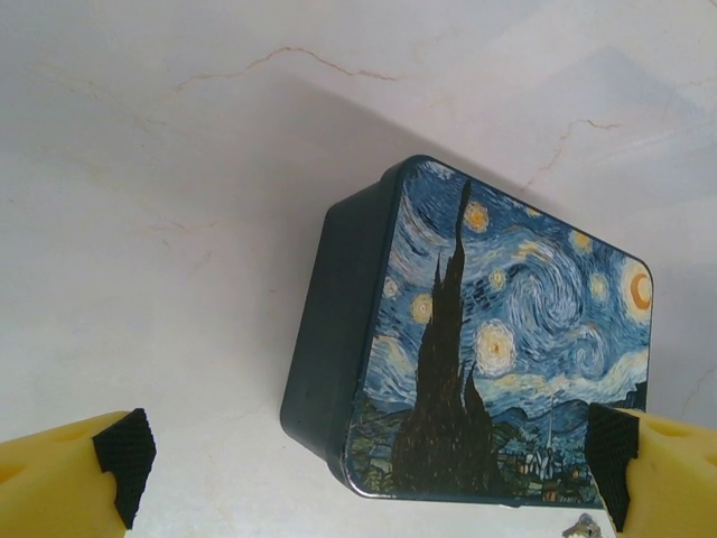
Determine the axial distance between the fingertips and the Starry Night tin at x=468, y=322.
~7.8 cm
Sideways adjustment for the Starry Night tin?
4.1 cm right
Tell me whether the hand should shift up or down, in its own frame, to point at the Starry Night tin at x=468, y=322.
down
